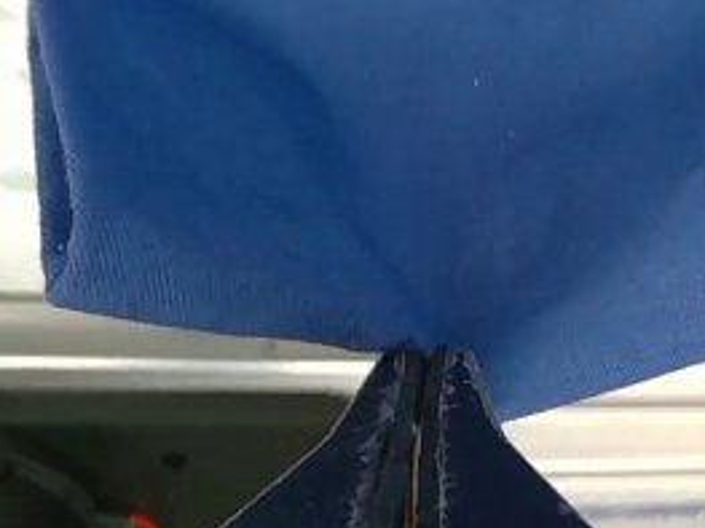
Work out how far the spot at pixel 470,440 is from the camera's viewpoint.
10.4cm
closest to cam between the spot at pixel 430,1 and the spot at pixel 6,162?
the spot at pixel 430,1
How far is the spot at pixel 414,411 from where the picture was taken?
11.6cm
